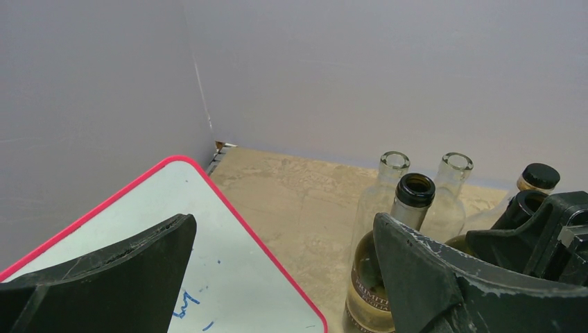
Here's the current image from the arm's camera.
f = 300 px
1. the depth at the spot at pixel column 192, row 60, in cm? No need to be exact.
63 cm
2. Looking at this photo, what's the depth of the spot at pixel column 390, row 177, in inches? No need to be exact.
12 in
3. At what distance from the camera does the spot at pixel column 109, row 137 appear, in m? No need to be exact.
0.47 m
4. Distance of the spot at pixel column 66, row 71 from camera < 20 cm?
nope
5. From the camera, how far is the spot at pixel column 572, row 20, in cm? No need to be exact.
41 cm
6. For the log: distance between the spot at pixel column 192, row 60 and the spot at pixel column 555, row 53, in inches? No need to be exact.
25 in
